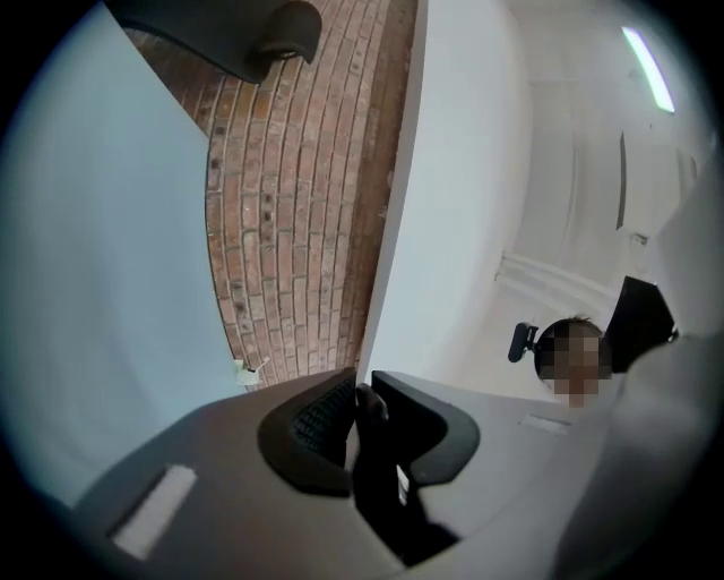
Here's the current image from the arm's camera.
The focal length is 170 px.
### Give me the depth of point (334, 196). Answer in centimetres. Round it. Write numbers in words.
fifty-nine centimetres

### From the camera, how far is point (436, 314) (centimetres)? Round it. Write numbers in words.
one hundred three centimetres

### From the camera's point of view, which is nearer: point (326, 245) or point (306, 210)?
point (306, 210)

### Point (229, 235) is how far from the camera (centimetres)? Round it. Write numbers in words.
forty-seven centimetres

